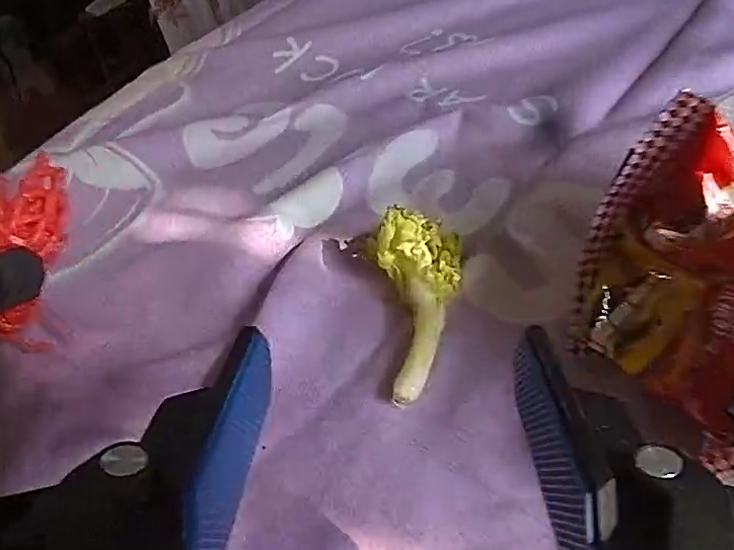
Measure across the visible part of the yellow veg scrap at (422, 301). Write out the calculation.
True size ≈ 5.5 cm
Endpoints: (405, 206), (434, 364)
Size in pixels = √((434 − 405)² + (364 − 206)²) = 161 px
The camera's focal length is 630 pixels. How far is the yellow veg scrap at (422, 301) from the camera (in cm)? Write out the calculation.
Depth = focal length × true size / size in pixels = 630 × 5.5 / 161 = 21.5 cm
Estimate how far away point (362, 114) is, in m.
0.317
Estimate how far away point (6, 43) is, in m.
3.208
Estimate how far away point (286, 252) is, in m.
0.251
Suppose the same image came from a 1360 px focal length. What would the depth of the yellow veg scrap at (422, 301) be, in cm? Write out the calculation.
Depth = focal length × true size / size in pixels = 1360 × 5.5 / 161 = 46.5 cm
